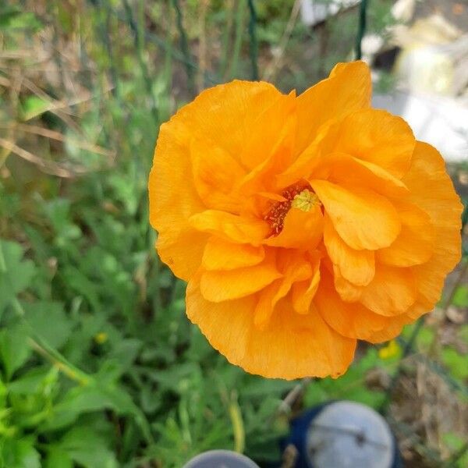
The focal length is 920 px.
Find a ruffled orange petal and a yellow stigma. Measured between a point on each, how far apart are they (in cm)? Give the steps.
Ruffled orange petal: pixel (442, 221), depth ≈ 22.0 cm
Yellow stigma: pixel (305, 200), depth ≈ 22.2 cm
Difference in the image plane ≈ 3.3 cm
Depth difference = 22.2 - 22.0 = 0.2 cm
Straight-line distance = sqrt(difference in the image plane^2 + depth difference^2) = sqrt(3.3^2 + 0.2^2) = 3.3 cm
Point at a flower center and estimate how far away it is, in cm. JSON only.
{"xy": [291, 200], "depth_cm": 23.1}
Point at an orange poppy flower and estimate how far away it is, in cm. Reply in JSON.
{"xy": [301, 221], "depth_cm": 21.5}
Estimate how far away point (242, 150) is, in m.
0.224
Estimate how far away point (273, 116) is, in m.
0.215
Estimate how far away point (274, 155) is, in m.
0.219
